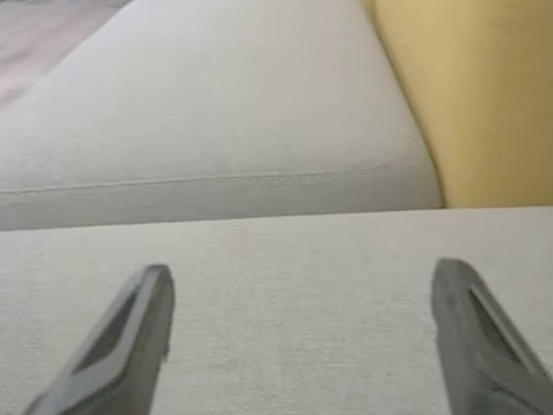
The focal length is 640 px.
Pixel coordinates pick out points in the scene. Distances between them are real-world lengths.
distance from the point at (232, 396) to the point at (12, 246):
0.263m.
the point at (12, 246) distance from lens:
0.493m.
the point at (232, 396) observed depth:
0.313m.
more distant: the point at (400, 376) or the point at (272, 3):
The point at (272, 3).
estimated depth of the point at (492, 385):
0.081m.
